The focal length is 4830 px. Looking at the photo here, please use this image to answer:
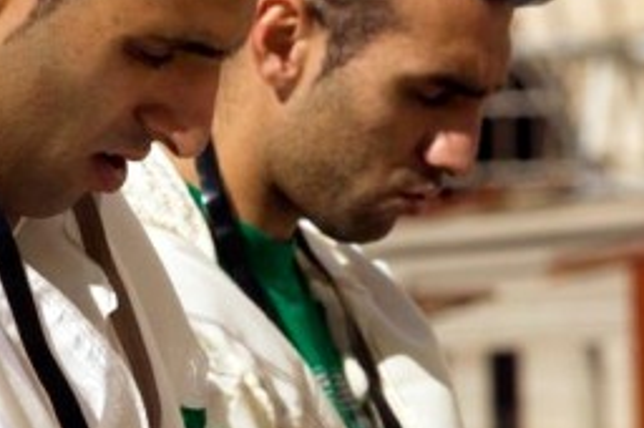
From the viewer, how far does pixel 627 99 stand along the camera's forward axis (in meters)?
14.0

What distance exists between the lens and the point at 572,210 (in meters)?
10.3

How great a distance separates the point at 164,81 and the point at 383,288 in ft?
5.51

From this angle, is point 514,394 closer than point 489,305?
No

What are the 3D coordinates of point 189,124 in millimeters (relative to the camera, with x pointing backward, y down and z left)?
(-3348, -62, 91)

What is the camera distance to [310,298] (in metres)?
4.83

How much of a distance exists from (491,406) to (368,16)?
7595 millimetres

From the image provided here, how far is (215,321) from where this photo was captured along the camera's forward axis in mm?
4343

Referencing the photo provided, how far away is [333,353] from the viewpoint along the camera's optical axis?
481 centimetres

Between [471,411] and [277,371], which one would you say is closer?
[277,371]

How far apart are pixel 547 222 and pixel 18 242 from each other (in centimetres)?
662

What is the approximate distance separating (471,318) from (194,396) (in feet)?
17.8

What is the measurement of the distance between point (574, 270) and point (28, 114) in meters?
5.42

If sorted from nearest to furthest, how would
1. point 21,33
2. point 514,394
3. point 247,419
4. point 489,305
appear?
point 21,33, point 247,419, point 489,305, point 514,394

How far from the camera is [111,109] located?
3.27m

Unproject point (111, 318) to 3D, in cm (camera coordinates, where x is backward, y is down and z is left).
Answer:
(-361, 8, 16)

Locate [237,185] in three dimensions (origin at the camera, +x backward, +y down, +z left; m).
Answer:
(-4.68, -0.03, 0.08)

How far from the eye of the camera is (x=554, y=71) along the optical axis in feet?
46.2

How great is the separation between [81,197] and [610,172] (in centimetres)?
1044

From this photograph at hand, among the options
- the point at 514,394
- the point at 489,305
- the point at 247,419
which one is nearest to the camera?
the point at 247,419

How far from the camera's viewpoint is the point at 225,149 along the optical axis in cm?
472

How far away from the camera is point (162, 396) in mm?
3603

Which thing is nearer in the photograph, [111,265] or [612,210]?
[111,265]
